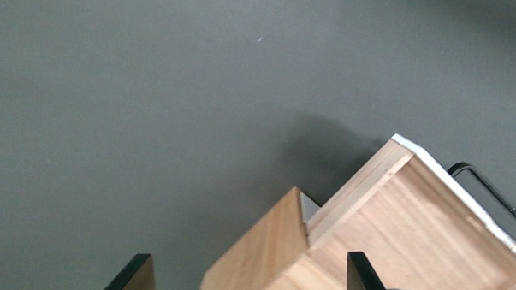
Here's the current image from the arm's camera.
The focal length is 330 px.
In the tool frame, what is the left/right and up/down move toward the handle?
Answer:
25.2 cm right and 1.7 cm up
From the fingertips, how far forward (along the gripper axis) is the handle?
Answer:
approx. 25.8 cm
